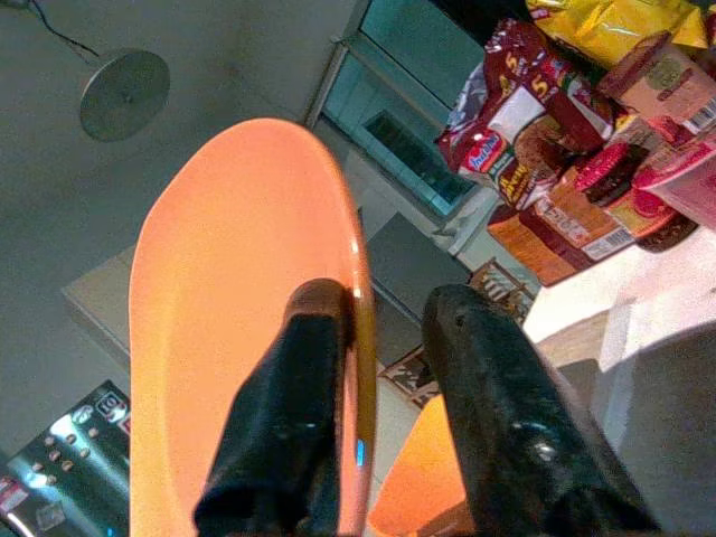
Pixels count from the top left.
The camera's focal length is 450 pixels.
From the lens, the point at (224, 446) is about 6.5 centimetres away.
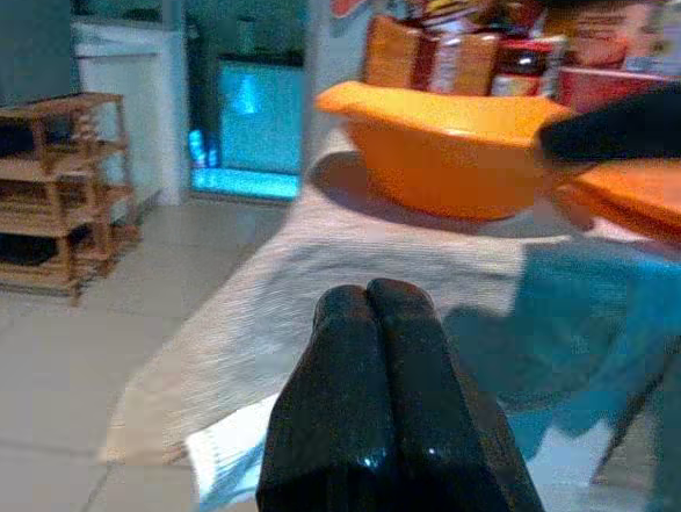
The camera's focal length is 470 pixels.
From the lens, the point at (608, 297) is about 24.1 centimetres away.
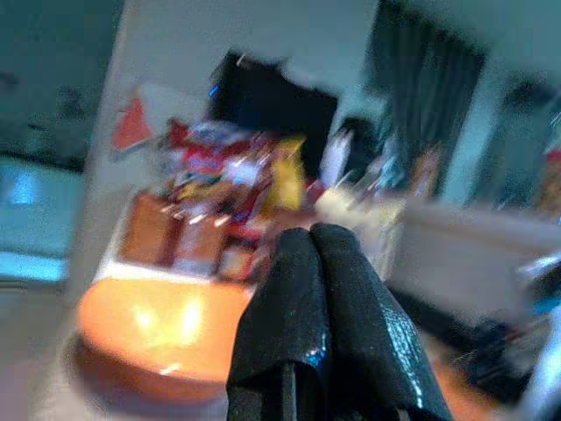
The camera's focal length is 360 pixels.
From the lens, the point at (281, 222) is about 64.7 centimetres away.
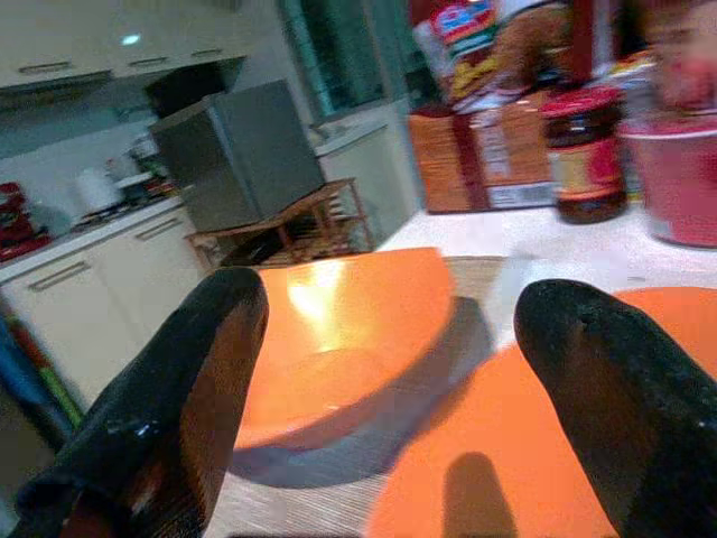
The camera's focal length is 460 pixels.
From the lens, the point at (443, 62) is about 46.3 centimetres away.
